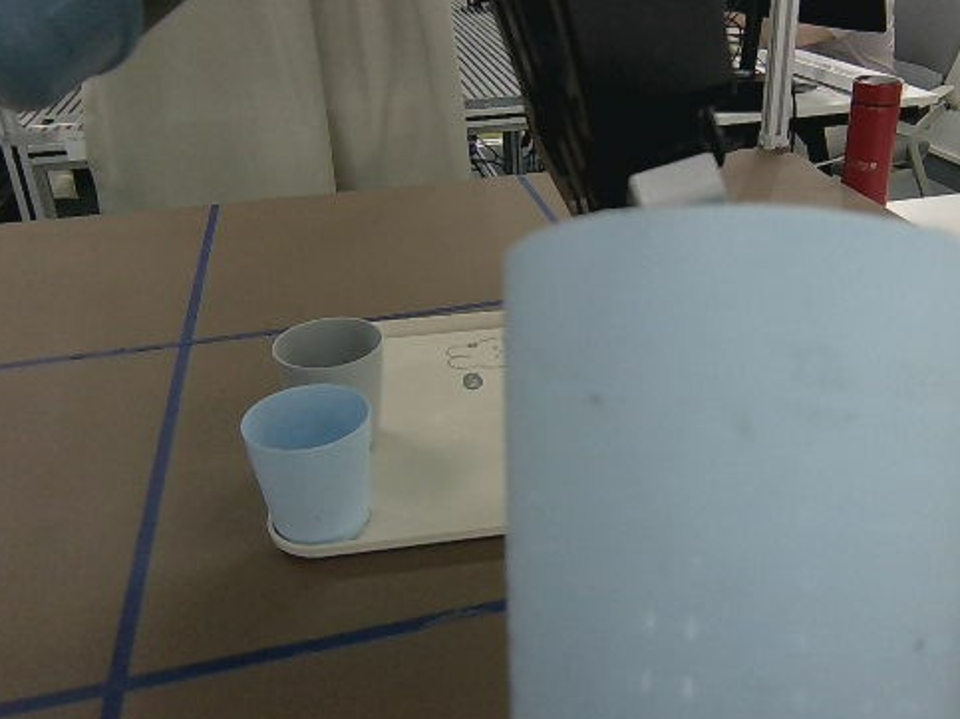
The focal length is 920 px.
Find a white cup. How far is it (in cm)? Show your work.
Location: (307, 433)
Edges: (306, 386), (306, 543)
Size in the image = 543 - 386 = 157 px
Physical size ≈ 9.8 cm
Distance = focal length · physical size / size in the image = 920 · 9.8 / 157 = 57.4 cm
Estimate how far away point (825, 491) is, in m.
0.134
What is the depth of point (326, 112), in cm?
173.7
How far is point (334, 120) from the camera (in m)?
1.752
